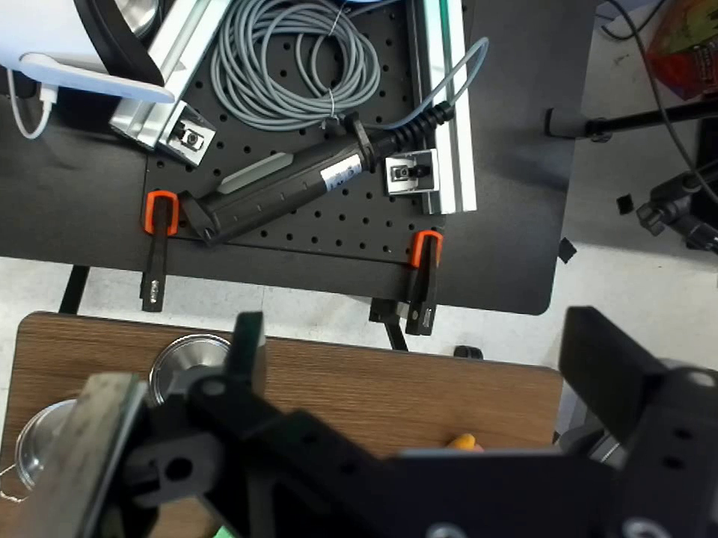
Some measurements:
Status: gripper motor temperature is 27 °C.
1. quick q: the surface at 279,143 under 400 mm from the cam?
Nope
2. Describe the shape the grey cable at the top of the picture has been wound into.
It is wound into a round coil of loops.
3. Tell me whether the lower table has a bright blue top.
No, the lower table has a brown wood-grain top.
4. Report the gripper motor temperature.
27 °C
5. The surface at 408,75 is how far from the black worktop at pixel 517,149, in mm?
Roughly 157 mm
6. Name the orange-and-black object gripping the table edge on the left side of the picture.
A clamp.
